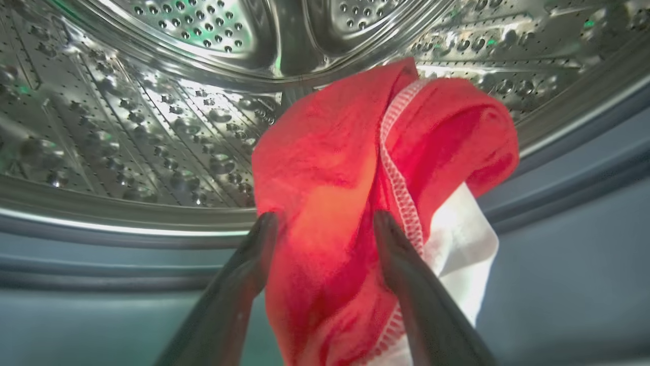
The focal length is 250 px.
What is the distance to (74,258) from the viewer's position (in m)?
0.123

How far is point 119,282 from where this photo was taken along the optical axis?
0.127 meters

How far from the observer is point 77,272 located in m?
0.121

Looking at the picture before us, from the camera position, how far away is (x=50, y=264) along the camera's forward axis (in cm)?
11.6
